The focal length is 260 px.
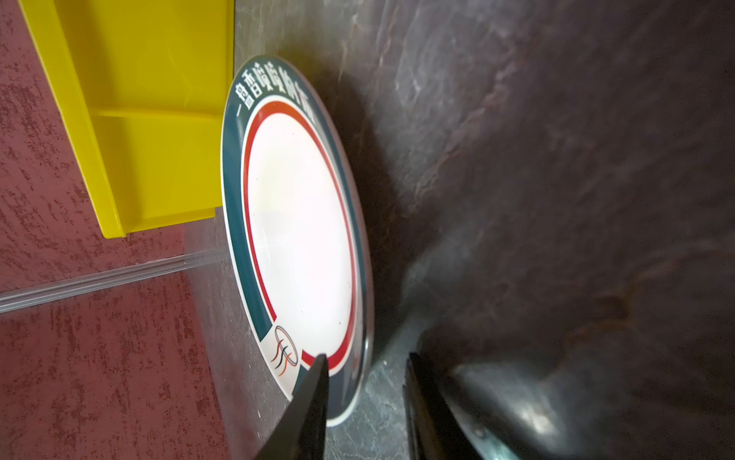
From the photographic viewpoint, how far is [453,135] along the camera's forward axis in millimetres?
71

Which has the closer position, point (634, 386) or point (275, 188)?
point (634, 386)

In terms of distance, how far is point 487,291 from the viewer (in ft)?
0.231

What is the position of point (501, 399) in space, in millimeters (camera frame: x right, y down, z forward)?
(39, 46, 72)

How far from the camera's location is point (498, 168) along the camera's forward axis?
0.209ft

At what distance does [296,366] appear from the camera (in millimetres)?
165

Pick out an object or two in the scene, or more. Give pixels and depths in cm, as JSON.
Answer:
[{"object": "loose plate", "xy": [298, 222], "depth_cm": 14.2}]

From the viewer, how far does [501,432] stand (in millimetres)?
74

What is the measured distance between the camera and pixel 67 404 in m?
0.613

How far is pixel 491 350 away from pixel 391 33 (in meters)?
0.094

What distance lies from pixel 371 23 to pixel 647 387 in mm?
113

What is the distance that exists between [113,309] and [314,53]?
984 millimetres

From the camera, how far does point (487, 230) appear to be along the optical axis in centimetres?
6.8

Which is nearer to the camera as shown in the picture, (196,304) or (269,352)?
(269,352)

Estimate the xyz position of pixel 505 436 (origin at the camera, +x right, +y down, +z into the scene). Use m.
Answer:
(0.041, 0.057, 0.073)

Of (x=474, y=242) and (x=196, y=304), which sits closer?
(x=474, y=242)

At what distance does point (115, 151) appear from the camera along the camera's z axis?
0.181m

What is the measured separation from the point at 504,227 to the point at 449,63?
4.3 cm
